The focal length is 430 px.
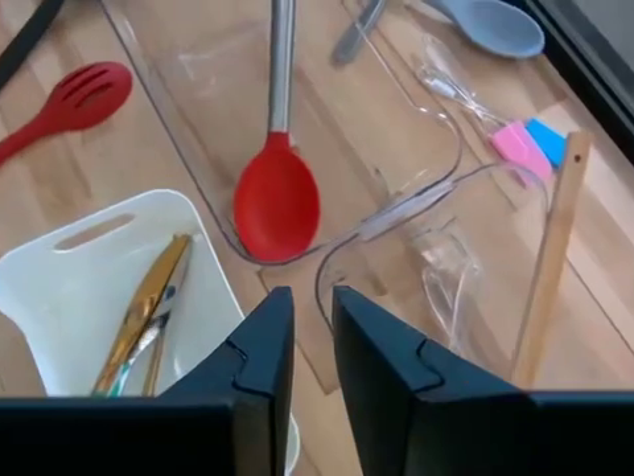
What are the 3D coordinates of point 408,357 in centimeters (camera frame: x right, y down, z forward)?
(1.5, 1.9, 7.1)

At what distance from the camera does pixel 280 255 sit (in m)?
0.34

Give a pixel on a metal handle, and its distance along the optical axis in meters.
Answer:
[281, 79], 0.346 meters

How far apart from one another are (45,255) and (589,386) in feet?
1.41

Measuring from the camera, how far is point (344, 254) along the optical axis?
367mm

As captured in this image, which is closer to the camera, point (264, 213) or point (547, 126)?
point (264, 213)

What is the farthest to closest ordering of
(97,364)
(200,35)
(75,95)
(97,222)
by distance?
(200,35) > (75,95) > (97,364) > (97,222)

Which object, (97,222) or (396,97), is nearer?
(97,222)

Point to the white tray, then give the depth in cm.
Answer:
(58,283), 30.5 cm

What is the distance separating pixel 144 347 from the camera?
300 millimetres

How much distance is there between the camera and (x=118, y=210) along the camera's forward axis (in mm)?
277

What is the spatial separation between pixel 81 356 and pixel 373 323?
0.985ft

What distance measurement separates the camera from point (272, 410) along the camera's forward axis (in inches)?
2.31

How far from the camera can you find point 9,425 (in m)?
0.03

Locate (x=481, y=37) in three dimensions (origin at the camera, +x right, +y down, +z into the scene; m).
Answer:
(0.157, -0.192, 0.425)

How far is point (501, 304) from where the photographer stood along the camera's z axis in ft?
1.23

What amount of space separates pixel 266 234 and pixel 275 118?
0.319 ft

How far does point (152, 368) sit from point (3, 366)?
11.9cm

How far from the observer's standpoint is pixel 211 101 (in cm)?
38.5
